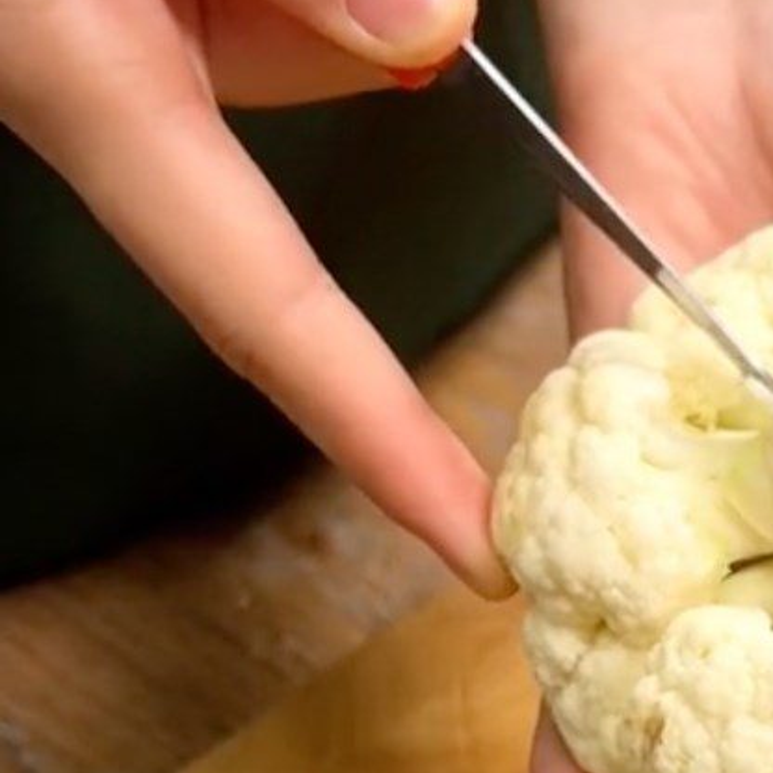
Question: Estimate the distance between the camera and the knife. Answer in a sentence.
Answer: The picture puts the knife at a depth of 0.573 m.

